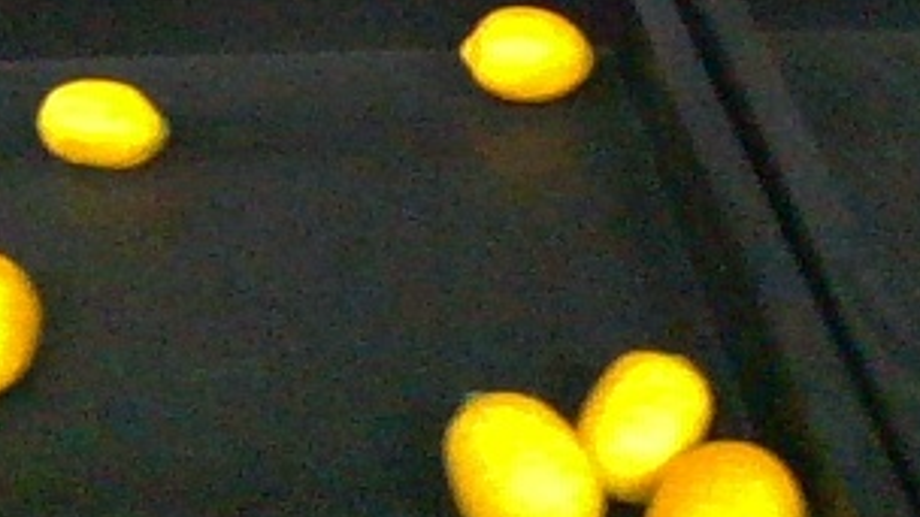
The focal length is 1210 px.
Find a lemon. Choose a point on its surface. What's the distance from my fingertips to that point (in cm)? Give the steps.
Where the fingertips would meet: pixel (449, 376), depth ≈ 10.0 cm
Lemon: pixel (525, 52), depth ≈ 86.6 cm
Forward = object depth - fingertip depth = 86.6 - 10.0 = 76.6 cm
Right of the fingertips ≈ 11.4 cm
Down from the fingertips ≈ -6.0 cm
Straight-line distance = √(forward² + right² + down²) = √(76.6² + 11.4² + (-6.0)²) = 77.7 cm
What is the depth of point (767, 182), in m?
0.702
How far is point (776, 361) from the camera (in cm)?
58.9
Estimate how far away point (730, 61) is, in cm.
78.6
